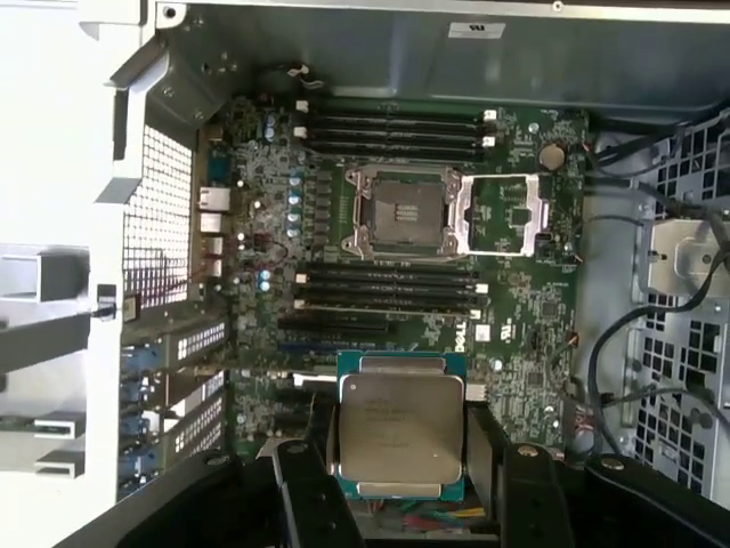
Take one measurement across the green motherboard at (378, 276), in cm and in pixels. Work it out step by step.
Actual span ≈ 28.7 cm
Endpoints: (227, 278), (575, 274)
Span in the image = √((575 − 227)² + (278 − 274)²) = 348 px
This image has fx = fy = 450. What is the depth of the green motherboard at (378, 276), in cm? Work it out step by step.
Depth = focal length × actual span / span in the image = 450 × 28.7 / 348 = 37.1 cm
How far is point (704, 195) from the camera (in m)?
0.316
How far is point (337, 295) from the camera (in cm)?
36.8
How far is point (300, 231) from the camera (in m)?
0.370
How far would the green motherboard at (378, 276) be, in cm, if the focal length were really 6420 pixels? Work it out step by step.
Depth = focal length × actual span / span in the image = 6420 × 28.7 / 348 = 529.5 cm
